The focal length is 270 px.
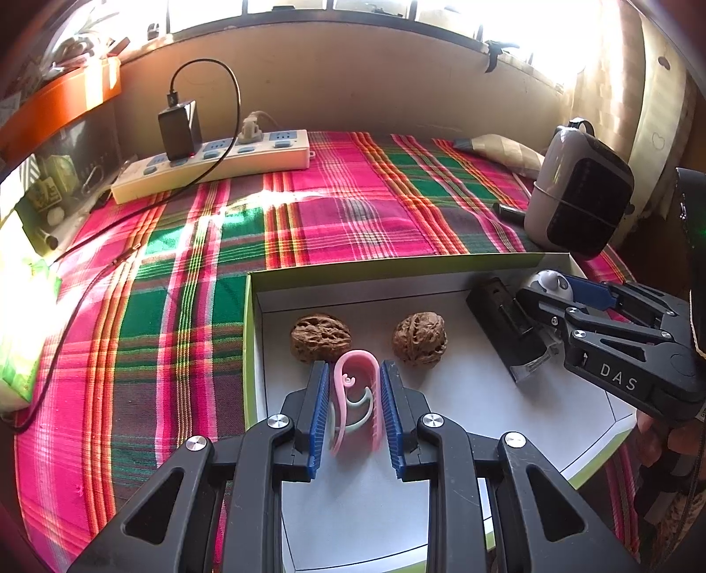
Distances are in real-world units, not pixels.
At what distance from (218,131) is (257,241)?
0.339 m

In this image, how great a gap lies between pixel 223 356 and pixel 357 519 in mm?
109

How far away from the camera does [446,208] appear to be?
0.243m

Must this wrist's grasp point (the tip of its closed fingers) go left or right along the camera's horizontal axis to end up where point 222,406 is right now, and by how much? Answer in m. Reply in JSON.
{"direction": "left", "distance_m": 0.066}

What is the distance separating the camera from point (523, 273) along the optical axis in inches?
6.94

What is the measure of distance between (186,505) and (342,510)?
0.081 metres

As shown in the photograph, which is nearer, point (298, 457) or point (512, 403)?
point (298, 457)

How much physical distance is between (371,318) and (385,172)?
0.666 feet

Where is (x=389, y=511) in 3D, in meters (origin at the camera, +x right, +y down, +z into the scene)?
(0.017, 0.097, 0.096)

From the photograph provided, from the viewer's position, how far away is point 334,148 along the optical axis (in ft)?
1.051

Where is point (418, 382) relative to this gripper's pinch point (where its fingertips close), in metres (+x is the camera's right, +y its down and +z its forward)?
(0.035, 0.009, 0.007)

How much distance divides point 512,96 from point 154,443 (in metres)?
0.713

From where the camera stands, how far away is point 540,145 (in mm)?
462

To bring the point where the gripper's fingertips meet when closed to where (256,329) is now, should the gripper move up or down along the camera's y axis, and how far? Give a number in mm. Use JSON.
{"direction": "up", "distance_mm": 20}

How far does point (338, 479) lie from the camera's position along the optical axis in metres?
0.104

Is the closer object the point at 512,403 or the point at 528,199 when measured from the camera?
the point at 512,403

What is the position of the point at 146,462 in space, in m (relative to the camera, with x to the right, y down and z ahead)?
(-0.109, 0.086, 0.093)

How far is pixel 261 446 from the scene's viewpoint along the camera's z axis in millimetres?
64

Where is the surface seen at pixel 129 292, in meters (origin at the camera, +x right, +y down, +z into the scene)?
(-0.169, -0.005, 0.154)

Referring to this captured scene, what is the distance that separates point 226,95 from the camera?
0.320 metres

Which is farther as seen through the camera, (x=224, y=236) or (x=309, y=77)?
(x=309, y=77)

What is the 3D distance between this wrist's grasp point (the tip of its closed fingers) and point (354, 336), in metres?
0.025

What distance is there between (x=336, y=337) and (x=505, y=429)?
4.27 inches

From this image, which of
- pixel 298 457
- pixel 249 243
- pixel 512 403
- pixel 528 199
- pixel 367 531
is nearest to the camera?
pixel 298 457

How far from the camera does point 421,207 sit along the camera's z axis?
9.46 inches

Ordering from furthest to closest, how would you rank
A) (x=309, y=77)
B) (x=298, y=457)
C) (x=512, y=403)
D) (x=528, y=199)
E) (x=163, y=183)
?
1. (x=309, y=77)
2. (x=528, y=199)
3. (x=163, y=183)
4. (x=512, y=403)
5. (x=298, y=457)

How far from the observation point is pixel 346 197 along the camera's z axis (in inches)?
9.50
